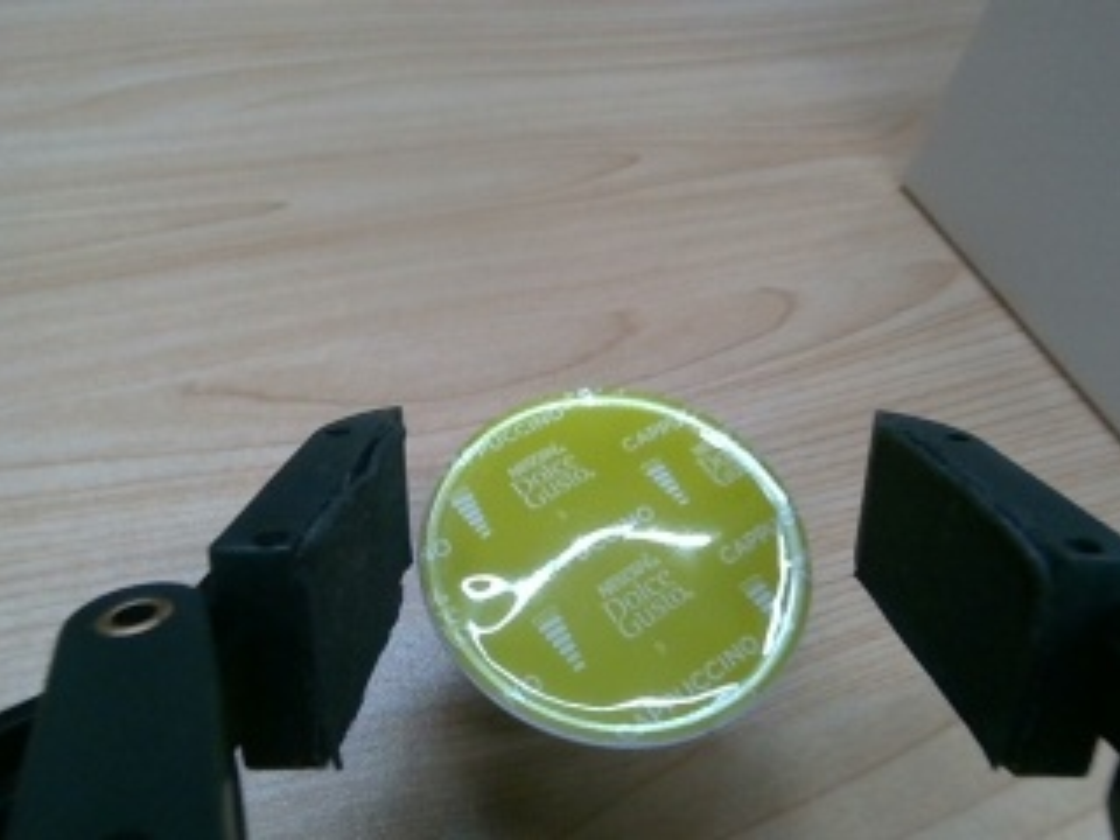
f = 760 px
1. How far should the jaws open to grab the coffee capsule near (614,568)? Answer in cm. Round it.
4 centimeters.
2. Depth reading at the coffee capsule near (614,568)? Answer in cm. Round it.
9 centimeters.
